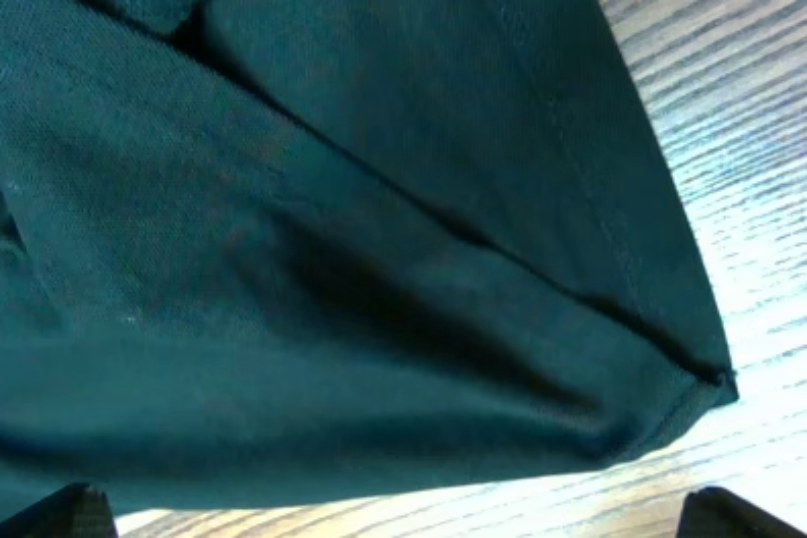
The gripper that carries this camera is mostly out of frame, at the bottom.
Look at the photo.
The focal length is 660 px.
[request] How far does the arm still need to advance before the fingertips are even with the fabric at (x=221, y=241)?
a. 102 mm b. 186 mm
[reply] a
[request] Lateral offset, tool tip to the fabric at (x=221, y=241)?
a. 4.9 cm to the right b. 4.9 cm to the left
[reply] b
